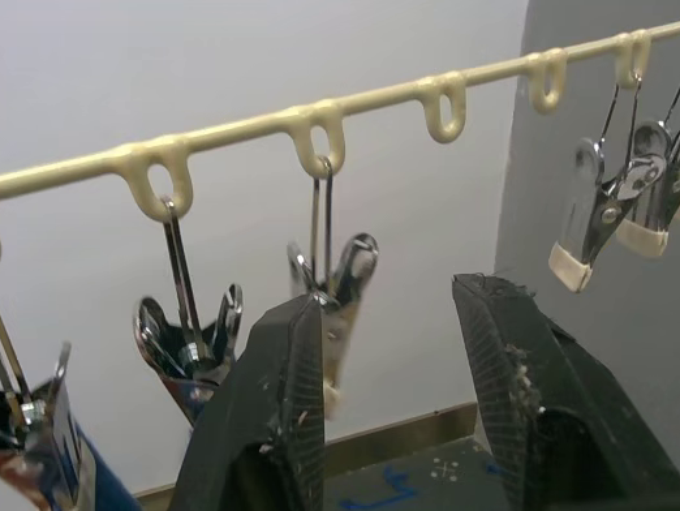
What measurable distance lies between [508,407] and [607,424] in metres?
0.01

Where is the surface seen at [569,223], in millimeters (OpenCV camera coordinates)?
(104, -14, 232)

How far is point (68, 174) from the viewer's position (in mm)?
131

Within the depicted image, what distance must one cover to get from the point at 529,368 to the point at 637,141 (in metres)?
0.18

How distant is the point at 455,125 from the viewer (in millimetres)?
174

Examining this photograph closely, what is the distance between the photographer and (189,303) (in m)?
0.19

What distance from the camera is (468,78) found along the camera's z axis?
0.17m

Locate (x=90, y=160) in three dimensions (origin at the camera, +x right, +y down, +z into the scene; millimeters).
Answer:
(-63, -24, 132)

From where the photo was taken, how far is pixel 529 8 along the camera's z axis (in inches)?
31.78

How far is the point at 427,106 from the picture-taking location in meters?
0.17

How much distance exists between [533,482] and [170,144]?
11.7 cm

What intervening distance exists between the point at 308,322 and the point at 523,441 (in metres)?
0.04

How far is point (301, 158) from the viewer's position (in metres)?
0.16

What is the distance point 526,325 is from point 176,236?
4.71 inches

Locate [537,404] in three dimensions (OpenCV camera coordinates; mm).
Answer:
(26, 19, 65)

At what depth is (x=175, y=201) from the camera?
0.471 ft

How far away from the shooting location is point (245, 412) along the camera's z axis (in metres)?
0.07
